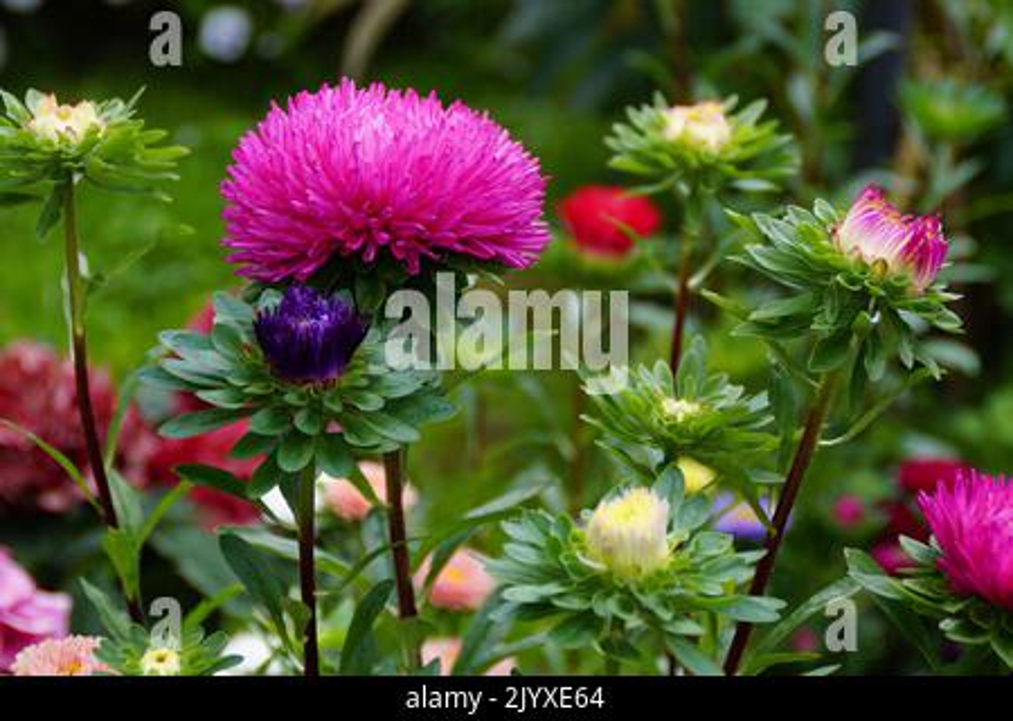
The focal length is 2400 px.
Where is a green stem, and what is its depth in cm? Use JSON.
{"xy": [82, 372], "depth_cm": 71.6}
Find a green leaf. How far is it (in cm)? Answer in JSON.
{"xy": [795, 622], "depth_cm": 69.4}
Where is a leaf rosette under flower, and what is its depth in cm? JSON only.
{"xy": [293, 402], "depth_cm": 63.8}
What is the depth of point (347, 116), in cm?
65.8
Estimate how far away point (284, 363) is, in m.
0.640
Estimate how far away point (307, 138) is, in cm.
64.9
